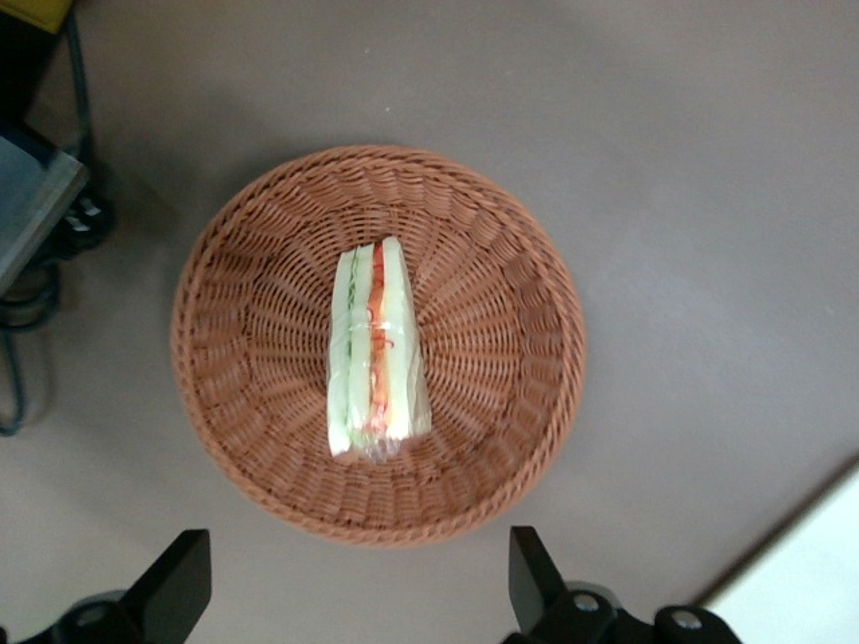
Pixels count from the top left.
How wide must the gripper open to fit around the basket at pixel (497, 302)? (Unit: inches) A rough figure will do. 11
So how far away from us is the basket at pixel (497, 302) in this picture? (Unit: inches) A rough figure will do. 16
